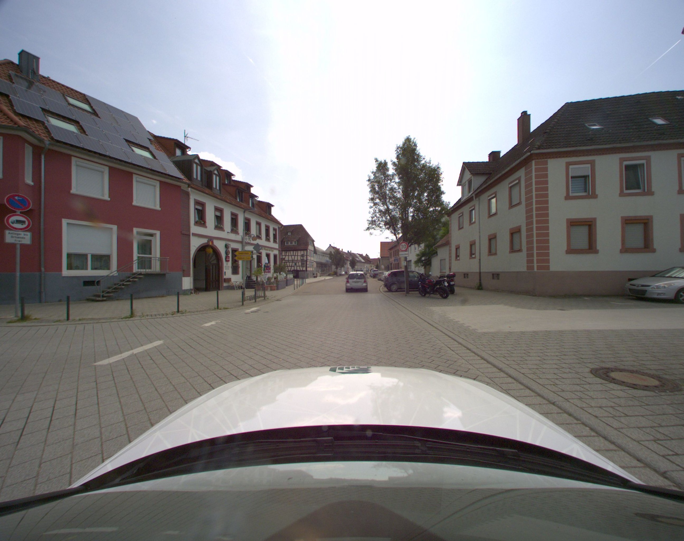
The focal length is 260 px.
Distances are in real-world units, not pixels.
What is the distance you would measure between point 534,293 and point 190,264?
21671 millimetres

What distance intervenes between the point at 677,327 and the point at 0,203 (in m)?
23.6

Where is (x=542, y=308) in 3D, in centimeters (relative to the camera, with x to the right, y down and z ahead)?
(703, 142, 921)

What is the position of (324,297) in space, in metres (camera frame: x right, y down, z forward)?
(-1.47, 1.83, 16.58)

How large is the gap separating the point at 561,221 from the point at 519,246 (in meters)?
2.21

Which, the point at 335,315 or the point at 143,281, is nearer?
the point at 335,315

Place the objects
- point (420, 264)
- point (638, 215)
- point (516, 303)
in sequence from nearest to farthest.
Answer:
1. point (516, 303)
2. point (638, 215)
3. point (420, 264)

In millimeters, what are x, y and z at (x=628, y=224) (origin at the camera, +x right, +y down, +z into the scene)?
(13464, -2088, 12249)

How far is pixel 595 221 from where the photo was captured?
12357 mm

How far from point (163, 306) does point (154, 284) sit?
15.0 ft

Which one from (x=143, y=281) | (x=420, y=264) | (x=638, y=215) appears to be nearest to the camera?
(x=638, y=215)

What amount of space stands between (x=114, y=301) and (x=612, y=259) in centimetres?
2523

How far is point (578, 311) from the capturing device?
28.4 feet

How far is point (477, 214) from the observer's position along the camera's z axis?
19304 millimetres

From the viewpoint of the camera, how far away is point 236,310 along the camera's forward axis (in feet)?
35.7

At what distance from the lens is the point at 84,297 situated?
43.8ft

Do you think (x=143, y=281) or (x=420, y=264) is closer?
(x=143, y=281)

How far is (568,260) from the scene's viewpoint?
1257cm

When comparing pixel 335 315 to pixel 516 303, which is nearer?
pixel 335 315

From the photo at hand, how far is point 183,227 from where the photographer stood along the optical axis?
18099 mm

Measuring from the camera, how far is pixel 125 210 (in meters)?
15.0

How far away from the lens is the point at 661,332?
5703 mm

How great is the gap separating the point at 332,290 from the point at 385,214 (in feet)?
27.3
